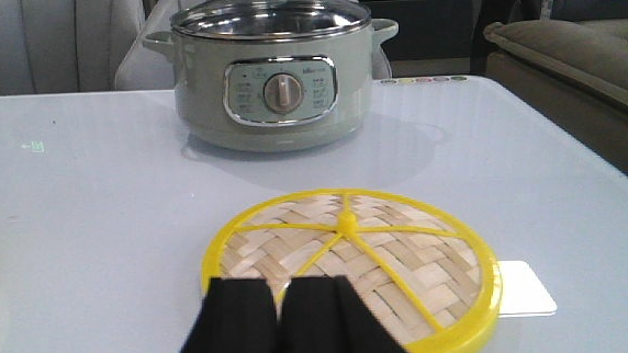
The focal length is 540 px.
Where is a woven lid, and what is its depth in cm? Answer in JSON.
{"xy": [424, 272], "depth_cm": 37.0}
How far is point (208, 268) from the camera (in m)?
0.401
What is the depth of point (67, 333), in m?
0.375
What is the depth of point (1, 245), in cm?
47.8
